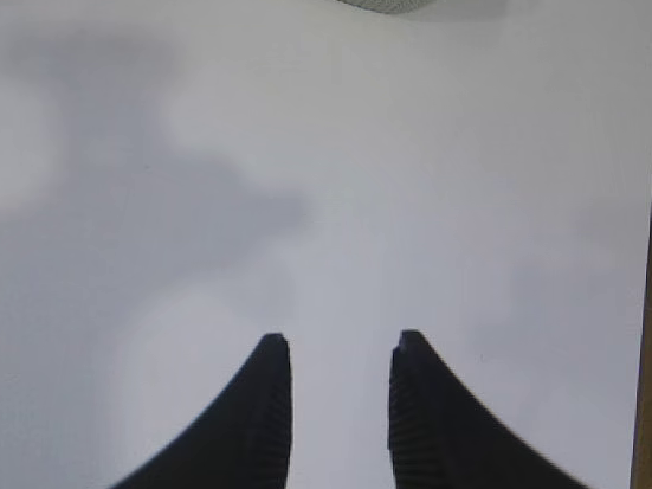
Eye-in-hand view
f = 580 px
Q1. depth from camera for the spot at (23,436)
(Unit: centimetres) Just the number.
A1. 29.6

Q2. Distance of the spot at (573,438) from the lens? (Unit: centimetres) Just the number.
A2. 37.2

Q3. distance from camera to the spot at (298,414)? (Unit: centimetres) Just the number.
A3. 33.1

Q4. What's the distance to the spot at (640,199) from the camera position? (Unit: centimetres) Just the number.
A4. 41.7

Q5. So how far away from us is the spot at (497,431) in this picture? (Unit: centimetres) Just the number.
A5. 8.1

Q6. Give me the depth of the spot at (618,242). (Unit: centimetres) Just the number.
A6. 40.6

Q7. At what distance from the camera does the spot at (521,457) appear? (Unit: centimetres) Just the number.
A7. 7.4

